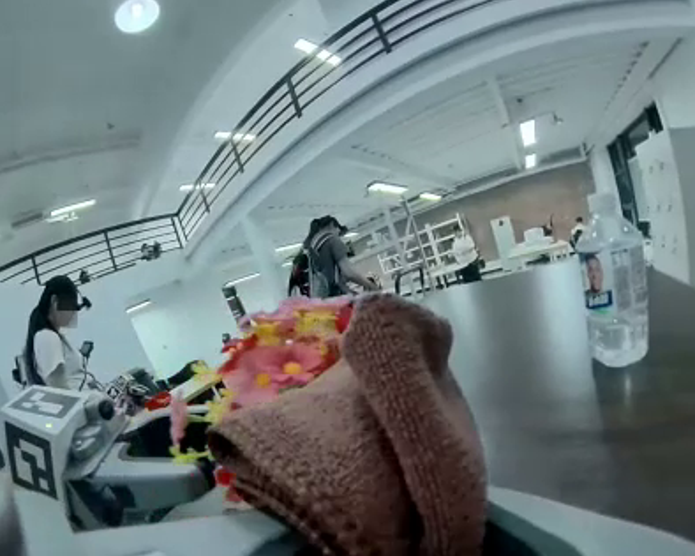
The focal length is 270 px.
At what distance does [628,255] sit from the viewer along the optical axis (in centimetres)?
18.3

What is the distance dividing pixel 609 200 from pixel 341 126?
10.148ft

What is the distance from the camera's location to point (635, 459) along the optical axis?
0.091 metres

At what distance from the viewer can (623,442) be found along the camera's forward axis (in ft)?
0.368

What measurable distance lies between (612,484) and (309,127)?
11.518 ft

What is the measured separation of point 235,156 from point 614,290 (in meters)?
4.952

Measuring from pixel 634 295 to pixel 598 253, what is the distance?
63 millimetres

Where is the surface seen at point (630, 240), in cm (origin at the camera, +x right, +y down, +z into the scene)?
(28.0, -6.1, 18.4)

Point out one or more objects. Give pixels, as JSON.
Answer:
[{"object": "brown knitted cloth", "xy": [378, 459]}]

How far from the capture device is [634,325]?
182 millimetres

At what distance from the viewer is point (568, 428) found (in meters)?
0.163

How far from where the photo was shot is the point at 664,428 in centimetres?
9.5

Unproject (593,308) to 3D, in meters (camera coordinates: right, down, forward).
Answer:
(0.275, 0.018, 0.221)

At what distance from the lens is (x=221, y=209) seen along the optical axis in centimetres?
437.6

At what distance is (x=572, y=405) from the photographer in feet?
0.617
